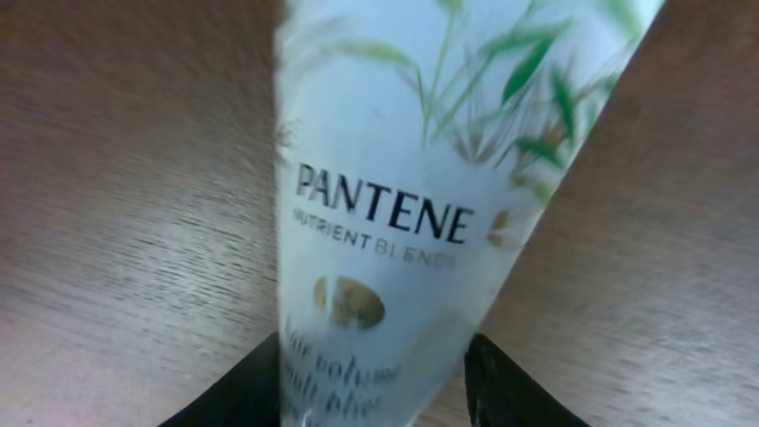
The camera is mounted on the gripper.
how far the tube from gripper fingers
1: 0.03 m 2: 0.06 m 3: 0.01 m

2

